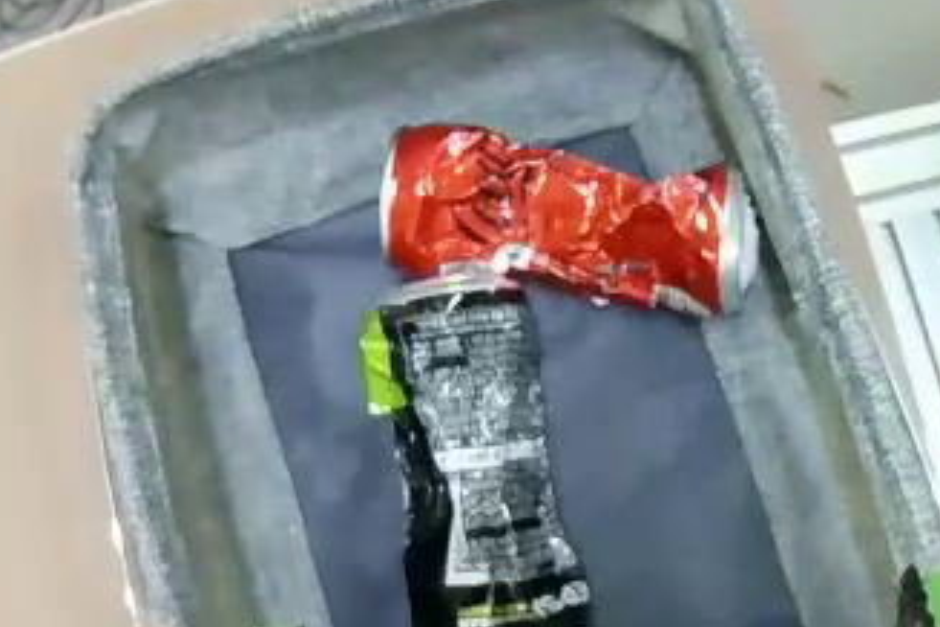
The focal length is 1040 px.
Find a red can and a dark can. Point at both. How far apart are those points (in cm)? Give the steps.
Red can: pixel (564, 214), depth ≈ 35.3 cm
Dark can: pixel (472, 484), depth ≈ 33.2 cm
Difference in the image plane ≈ 9.4 cm
Depth difference = 35.3 − 33.2 = 2.1 cm
Distance = √(difference in the image plane² + depth difference²) = √(9.4² + 2.1²) = 9.6 cm
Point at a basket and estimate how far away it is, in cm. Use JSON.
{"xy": [136, 337], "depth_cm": 31.9}
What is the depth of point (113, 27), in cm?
41.7
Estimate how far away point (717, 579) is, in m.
0.36
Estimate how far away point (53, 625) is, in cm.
36.9
